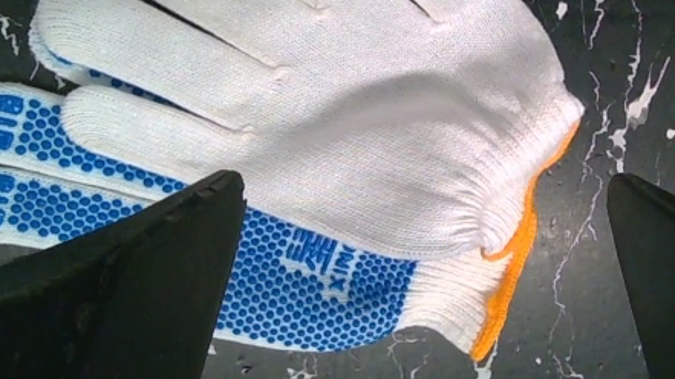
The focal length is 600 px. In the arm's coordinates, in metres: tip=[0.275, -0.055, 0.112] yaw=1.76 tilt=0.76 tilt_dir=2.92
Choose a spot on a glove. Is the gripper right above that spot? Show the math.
Glove: at (389, 106)
Spot straight below the gripper: (353, 125)
Gap right in the image ≈ 0.015 m
Gap up in the image ≈ 0.005 m
Image right, in the arm's axes = (cos(yaw), sin(yaw)) = (cos(1.76), sin(1.76)) = (-0.188, 0.982)
Image up, in the arm's axes = (-sin(yaw), cos(yaw)) = (-0.982, -0.188)
Move = gap right · image right + gap up · image up = 0.015 · (-0.188, 0.982) + 0.005 · (-0.982, -0.188) = (-0.008, 0.014) m
New position = tip + move = (0.275, -0.055) + (-0.008, 0.014) = (0.267, -0.041) m
Distance to move = √((-0.008)² + 0.014²) = 0.016 m
Lined up (within 0.02 m)? 0.016 < 0.02, so yes
